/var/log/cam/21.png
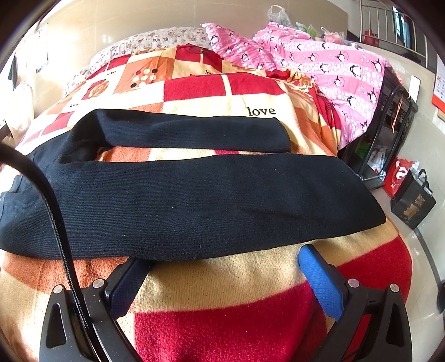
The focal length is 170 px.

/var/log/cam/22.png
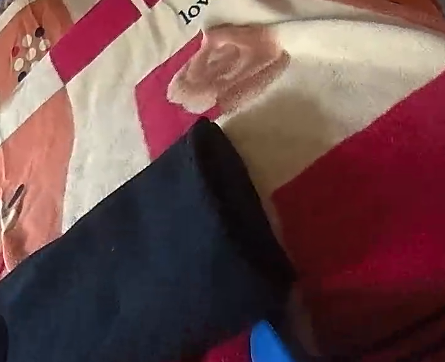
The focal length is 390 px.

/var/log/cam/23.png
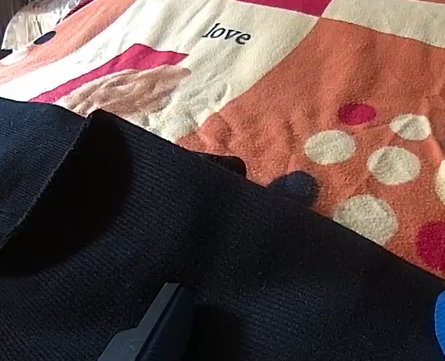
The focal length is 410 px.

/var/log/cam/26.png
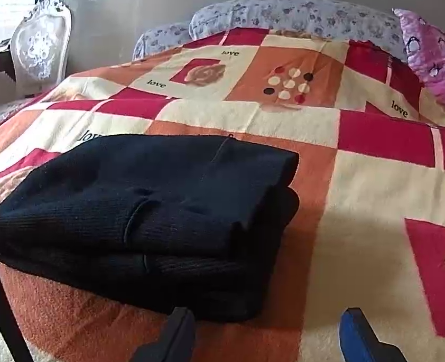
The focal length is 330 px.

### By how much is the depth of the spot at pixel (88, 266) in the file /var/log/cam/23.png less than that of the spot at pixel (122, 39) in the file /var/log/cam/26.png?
142.7 cm

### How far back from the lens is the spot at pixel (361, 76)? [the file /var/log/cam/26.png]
roughly 84.8 cm

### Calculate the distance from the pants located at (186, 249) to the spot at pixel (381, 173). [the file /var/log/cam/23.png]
roughly 12.9 cm

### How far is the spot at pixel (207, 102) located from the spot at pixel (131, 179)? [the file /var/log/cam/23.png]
roughly 16.5 cm

